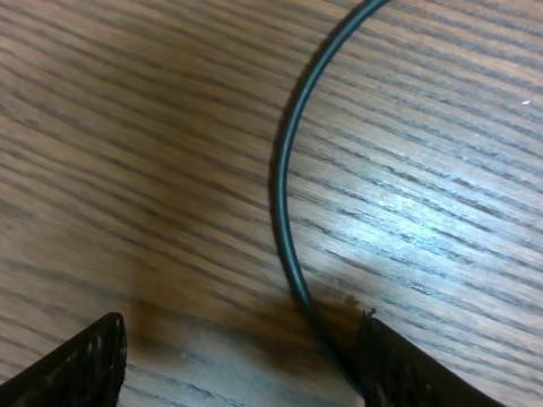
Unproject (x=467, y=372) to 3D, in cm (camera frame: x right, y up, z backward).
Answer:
(5.3, -4.6, -10.2)

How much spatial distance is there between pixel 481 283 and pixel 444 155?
3.5cm

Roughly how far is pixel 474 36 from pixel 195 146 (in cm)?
7.9

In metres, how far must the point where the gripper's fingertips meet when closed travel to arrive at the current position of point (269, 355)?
0.014

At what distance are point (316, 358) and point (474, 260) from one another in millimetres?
50

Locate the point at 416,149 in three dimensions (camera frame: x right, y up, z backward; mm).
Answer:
(38, 14, -100)

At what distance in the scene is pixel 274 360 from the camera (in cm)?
10.3

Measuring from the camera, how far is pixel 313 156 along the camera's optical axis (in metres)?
0.101

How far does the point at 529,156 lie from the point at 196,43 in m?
0.093

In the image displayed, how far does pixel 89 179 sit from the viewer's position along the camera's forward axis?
0.102 m

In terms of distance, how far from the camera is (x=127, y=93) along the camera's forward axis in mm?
100

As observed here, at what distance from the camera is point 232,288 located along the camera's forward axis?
102 millimetres

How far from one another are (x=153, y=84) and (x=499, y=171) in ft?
0.314

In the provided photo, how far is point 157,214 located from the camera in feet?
0.333

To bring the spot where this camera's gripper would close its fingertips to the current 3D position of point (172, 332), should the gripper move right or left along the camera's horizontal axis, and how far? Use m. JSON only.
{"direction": "left", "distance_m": 0.020}

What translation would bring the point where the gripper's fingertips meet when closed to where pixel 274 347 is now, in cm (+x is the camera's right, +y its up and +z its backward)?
(0.8, -0.6, -0.8)

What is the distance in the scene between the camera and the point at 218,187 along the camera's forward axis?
0.101m

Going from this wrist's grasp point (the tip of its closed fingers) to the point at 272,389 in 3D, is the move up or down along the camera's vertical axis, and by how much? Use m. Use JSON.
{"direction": "down", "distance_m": 0.018}

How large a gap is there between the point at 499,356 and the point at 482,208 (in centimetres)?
4.0

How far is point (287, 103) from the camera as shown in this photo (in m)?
0.100

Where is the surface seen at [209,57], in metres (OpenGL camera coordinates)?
(-0.017, 0.040, -0.100)

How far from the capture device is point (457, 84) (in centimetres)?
9.9
